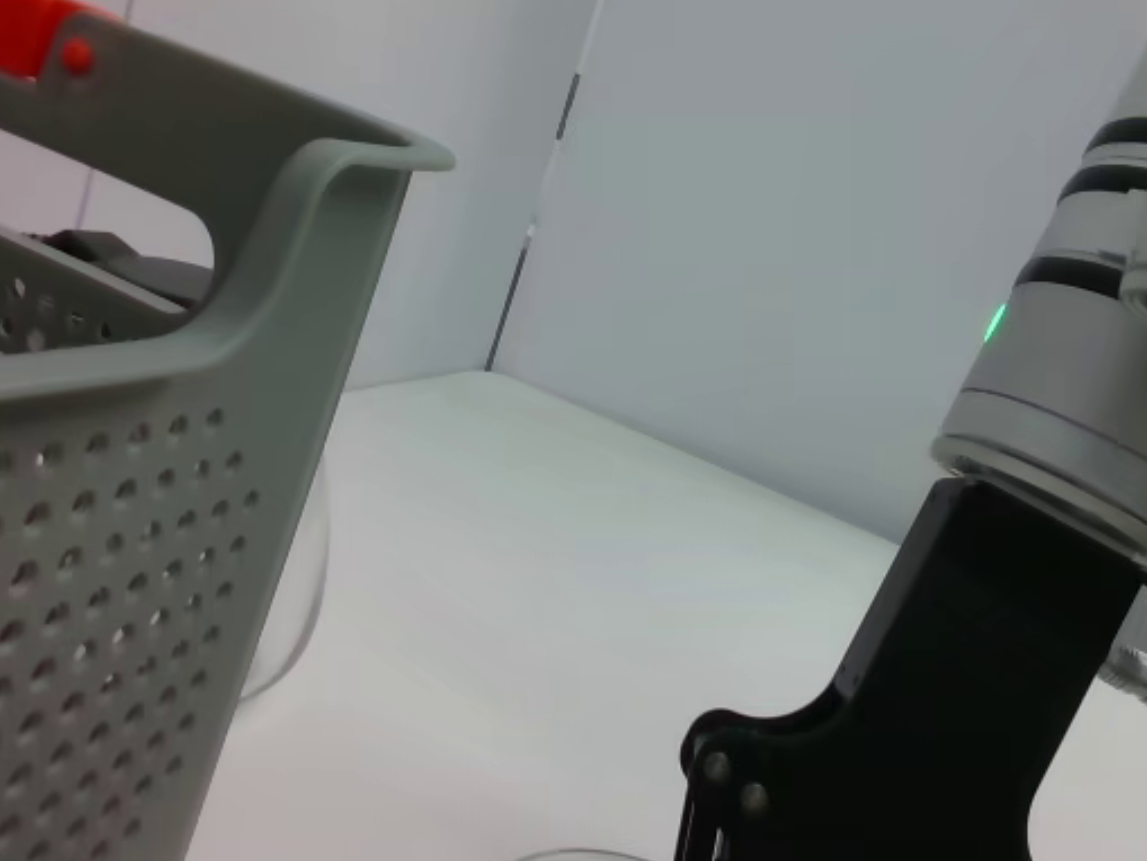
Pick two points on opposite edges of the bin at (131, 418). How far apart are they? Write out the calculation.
Real span ≈ 18.1 cm
Edge pixels: (190, 50), (190, 839)
Span in pixels = 839 - 50 = 789 px
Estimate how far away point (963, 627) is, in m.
0.29
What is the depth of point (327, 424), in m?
0.29
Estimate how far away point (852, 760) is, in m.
0.29
